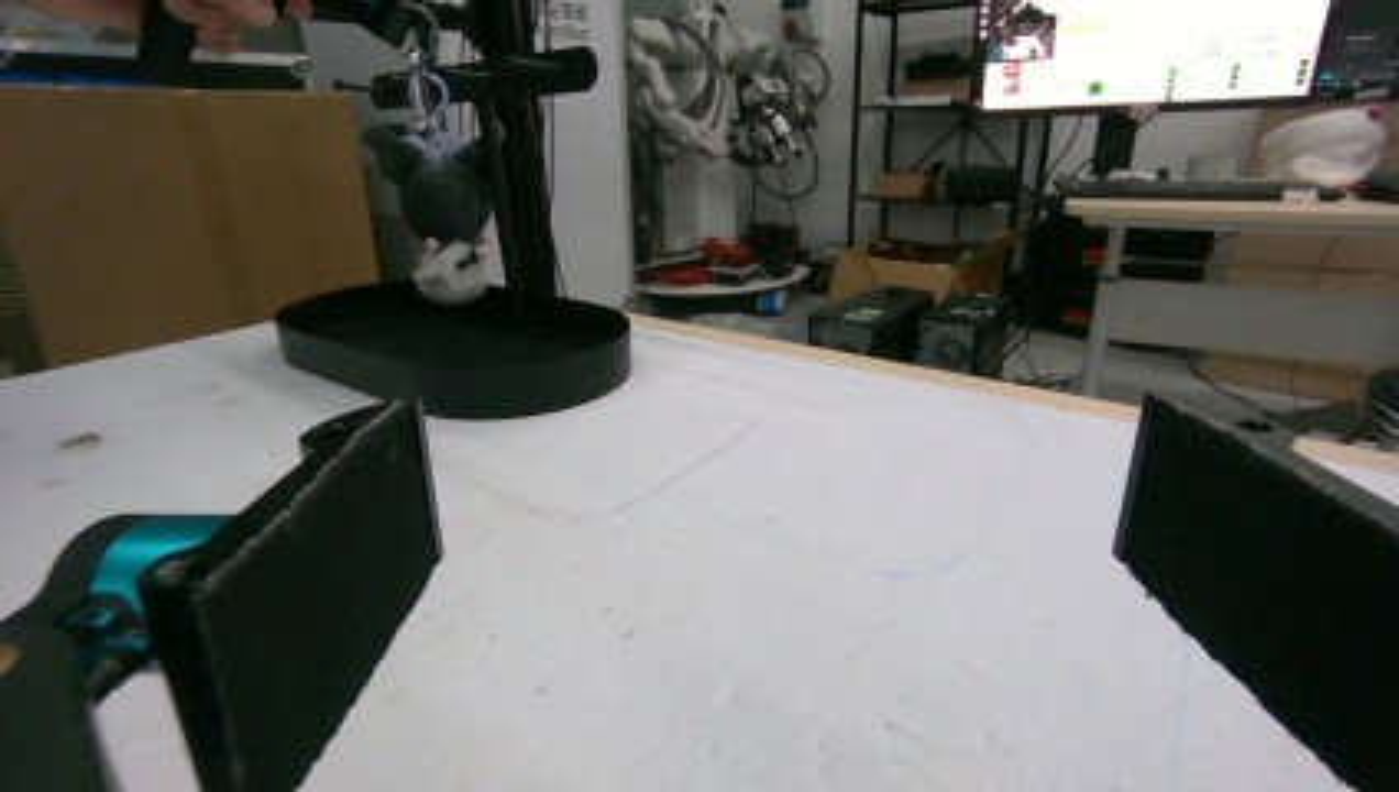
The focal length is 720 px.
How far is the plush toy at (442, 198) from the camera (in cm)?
50.1
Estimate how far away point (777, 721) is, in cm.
19.9
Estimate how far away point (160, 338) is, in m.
1.736
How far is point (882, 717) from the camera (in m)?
0.199
